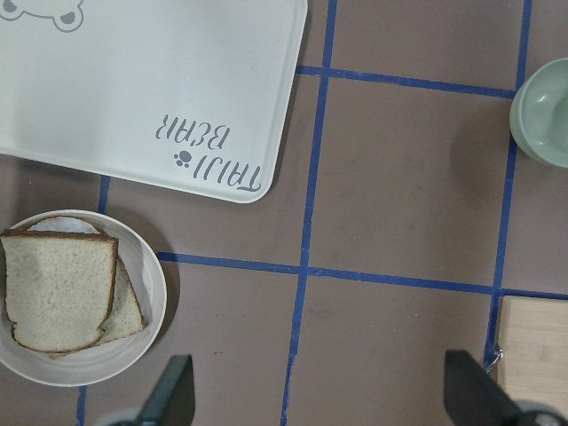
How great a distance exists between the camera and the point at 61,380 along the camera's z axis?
47.1 cm

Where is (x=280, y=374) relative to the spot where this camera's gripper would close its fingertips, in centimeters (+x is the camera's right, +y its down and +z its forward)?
(-1.8, 13.7, 33.7)

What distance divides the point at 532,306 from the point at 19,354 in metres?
0.607

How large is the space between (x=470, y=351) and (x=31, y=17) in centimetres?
65.7

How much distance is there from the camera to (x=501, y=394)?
11.4cm

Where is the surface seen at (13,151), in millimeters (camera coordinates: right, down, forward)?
(-317, -72, 480)

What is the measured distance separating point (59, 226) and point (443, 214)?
0.455 meters

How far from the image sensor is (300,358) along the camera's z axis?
497 mm

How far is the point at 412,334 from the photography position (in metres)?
0.499

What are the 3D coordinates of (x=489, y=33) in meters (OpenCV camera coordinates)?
(0.244, -0.216, 0.493)

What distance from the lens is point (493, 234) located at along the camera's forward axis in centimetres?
49.9

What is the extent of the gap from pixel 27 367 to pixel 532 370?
596 millimetres

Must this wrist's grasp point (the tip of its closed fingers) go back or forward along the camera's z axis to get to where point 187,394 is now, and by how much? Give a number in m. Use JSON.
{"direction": "back", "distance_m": 0.022}

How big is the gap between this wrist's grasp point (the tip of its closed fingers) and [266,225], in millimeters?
337

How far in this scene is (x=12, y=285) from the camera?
1.487 ft

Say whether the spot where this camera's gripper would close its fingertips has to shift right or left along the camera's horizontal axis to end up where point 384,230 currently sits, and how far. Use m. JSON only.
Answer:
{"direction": "right", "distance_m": 0.107}

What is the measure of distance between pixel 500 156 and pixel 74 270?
0.509m

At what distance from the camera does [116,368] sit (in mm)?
471

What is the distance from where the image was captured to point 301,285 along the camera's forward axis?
1.626 feet

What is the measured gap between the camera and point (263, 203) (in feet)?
1.616

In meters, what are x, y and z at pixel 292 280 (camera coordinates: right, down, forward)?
(0.008, 0.080, 0.495)

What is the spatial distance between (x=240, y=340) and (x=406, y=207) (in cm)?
25.6
